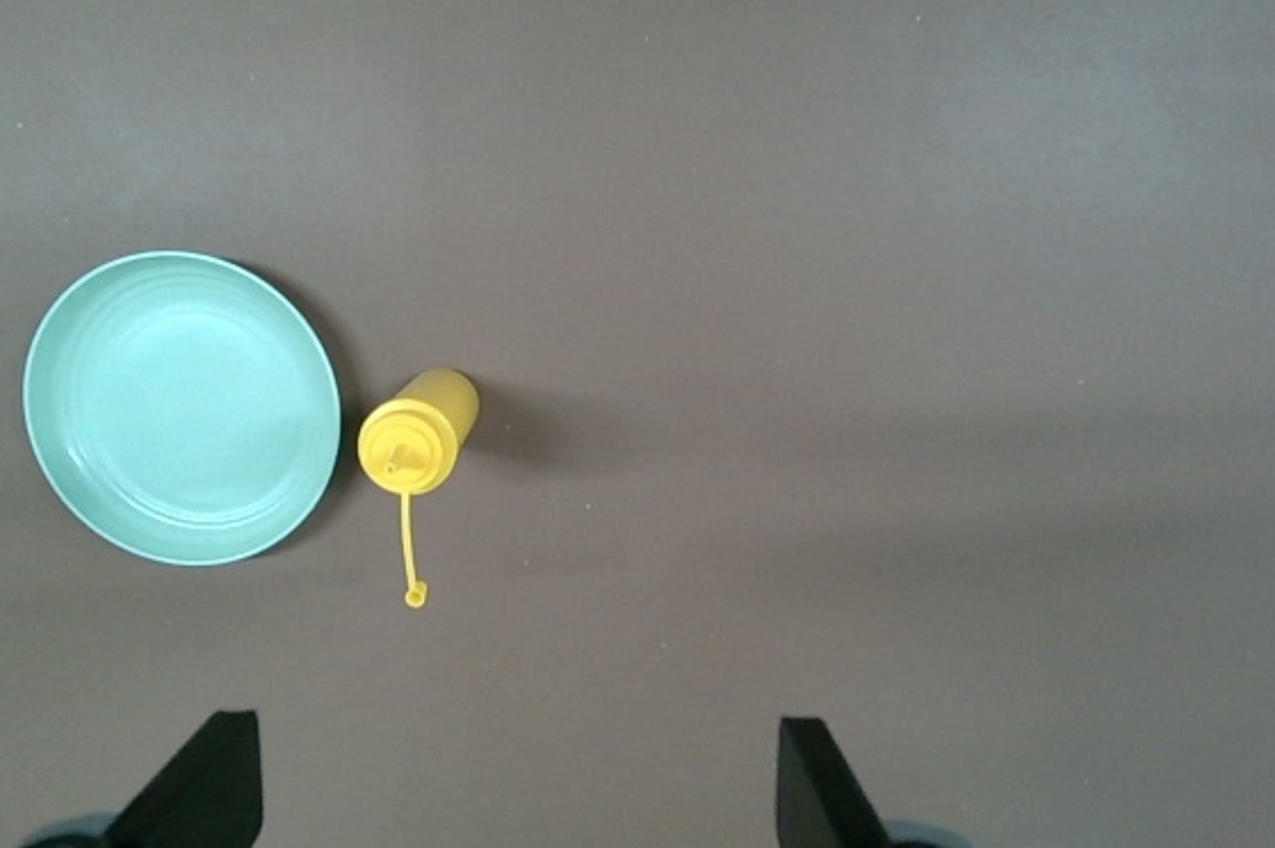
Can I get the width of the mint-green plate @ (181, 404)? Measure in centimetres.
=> about 19.7 centimetres
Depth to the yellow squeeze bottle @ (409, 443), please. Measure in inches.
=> about 16.4 inches
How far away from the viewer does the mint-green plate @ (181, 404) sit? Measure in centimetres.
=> about 56.3 centimetres
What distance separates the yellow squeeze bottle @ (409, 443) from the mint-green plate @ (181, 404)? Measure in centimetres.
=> about 23.0 centimetres
